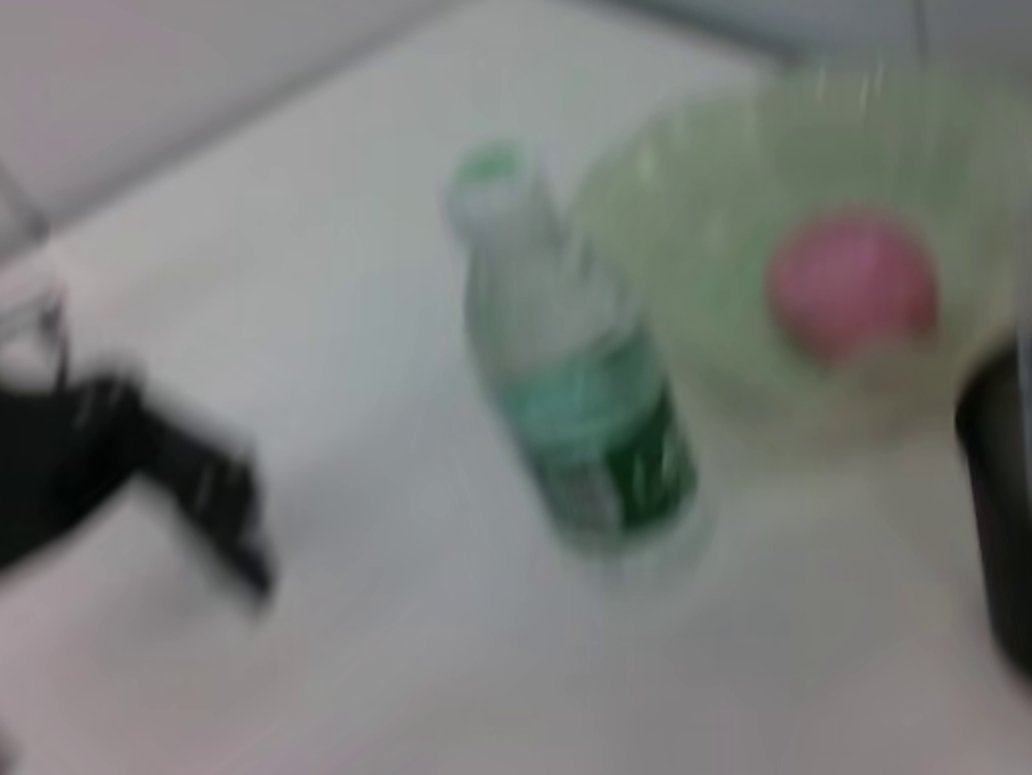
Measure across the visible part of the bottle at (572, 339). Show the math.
Physical size ~ 5.5 cm
Edges: (482, 379), (638, 311)
Size in pixels = sqrt((638 - 482)**2 + (379 - 311)**2) = 170 px
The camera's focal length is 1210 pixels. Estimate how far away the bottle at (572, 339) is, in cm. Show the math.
Depth = focal length * physical size / size in pixels = 1210 * 5.5 / 170 = 39.1 cm
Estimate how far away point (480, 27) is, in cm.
86.1
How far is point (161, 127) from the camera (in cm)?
83.5
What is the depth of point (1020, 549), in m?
0.324
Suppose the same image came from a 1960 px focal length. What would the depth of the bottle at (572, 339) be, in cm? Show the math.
Depth = focal length * physical size / size in pixels = 1960 * 5.5 / 170 = 63.4 cm
